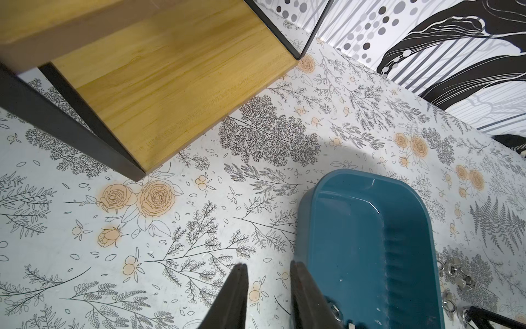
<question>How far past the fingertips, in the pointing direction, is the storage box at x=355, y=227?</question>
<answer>0.137 meters.</answer>
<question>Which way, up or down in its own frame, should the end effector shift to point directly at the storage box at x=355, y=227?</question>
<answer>It's down in the gripper's frame.</answer>
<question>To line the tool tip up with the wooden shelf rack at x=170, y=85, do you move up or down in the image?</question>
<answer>It's up.</answer>
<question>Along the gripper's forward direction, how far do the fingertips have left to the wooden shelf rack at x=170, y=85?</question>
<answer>Approx. 0.196 meters.</answer>
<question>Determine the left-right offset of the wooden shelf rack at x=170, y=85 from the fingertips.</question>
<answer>0.123 meters to the left, roughly.</answer>
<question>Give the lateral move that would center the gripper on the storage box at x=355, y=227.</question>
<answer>0.129 meters to the right or so.</answer>
